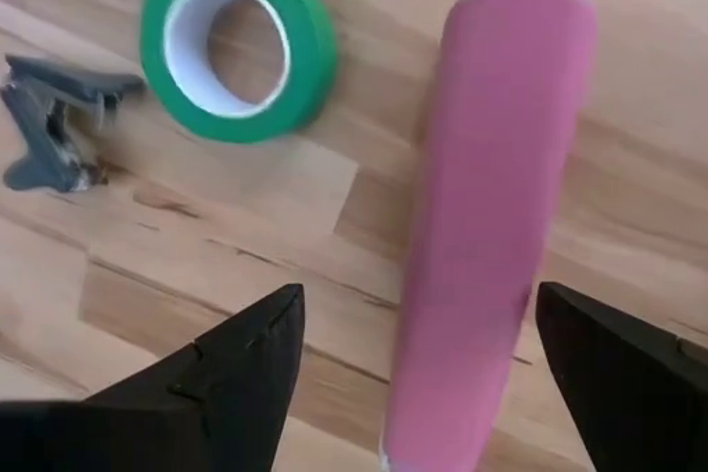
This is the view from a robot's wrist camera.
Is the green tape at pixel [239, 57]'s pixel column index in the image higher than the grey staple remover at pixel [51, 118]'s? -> yes
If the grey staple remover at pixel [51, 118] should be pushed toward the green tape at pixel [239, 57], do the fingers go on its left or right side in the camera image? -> left
